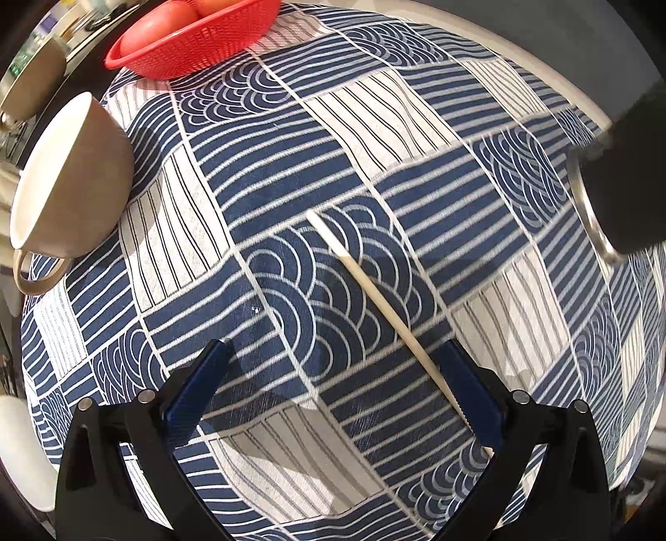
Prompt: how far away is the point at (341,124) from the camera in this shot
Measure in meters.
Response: I'd estimate 0.135 m.

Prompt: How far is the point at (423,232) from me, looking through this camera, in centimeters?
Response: Roughly 12.7 cm.

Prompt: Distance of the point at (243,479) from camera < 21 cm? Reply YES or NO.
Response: YES

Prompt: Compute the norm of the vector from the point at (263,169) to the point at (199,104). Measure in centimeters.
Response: ~8.3 cm

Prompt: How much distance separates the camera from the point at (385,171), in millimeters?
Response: 131 mm.

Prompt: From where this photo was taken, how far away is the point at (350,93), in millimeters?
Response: The point at (350,93) sits about 140 mm away.

